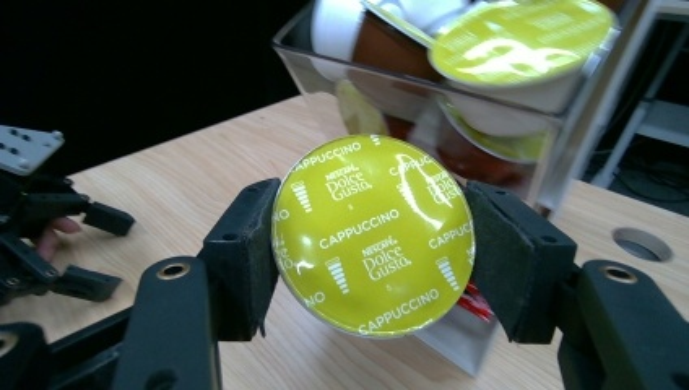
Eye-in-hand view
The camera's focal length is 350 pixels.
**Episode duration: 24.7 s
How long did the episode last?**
24.7 s

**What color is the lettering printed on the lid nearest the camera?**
The lettering on the lid is white.

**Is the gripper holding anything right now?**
Yes, it is holding a coffee capsule with a yellow-green lid between its black fingers.

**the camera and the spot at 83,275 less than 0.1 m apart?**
no

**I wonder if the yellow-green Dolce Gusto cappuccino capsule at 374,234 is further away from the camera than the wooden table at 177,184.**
no

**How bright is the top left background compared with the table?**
Much darker, nearly black

